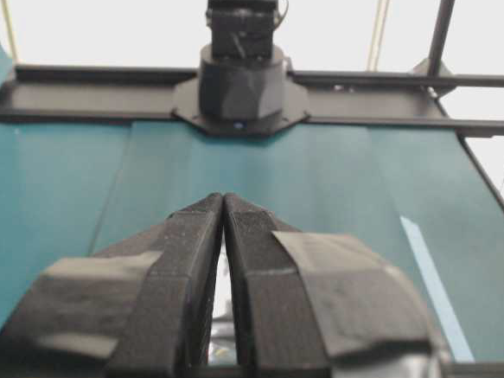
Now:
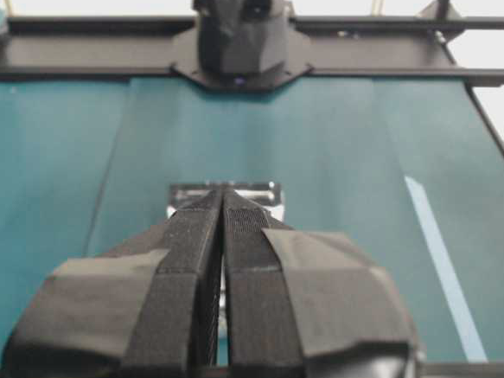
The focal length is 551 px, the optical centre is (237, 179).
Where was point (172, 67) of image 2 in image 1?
[173, 112]
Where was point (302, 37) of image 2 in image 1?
[299, 88]
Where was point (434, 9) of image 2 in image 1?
[426, 65]
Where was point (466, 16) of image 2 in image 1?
[457, 74]
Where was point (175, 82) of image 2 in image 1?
[176, 126]
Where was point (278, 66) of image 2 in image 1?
[277, 113]
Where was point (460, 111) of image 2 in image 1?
[453, 157]
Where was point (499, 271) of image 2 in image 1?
[496, 306]
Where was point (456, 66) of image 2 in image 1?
[448, 117]
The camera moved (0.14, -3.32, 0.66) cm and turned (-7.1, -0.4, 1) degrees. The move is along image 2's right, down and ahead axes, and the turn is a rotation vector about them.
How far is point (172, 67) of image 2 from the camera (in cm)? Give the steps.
Same point in image 1: (173, 112)
Lens distortion: small
Corrected for the turn = (173, 112) rotated by (7.1, 0.4, -1) degrees = (174, 43)
Parallax in y = 43 - 67 = -24 px
Pixels from centre = 43 - 179 = -136 px
Depth = (focal length * move down - pixels from centre * move ahead) / parallax = (551 * (-3.32) - (-136) * 0.66) / (-24) = (-1829.32 - (-89.76)) / (-24) = -1739.56 / (-24) = 72.5 cm
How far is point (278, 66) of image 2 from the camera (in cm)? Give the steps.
Same point in image 1: (277, 113)
Lens distortion: small
Corrected for the turn = (277, 113) rotated by (7.1, 0.4, -1) degrees = (280, 42)
Parallax in y = 42 - 66 = -24 px
Pixels from centre = 42 - 179 = -137 px
Depth = (focal length * move down - pixels from centre * move ahead) / parallax = (551 * (-3.32) - (-137) * 0.66) / (-24) = (-1829.32 - (-90.42)) / (-24) = -1738.9 / (-24) = 72.5 cm
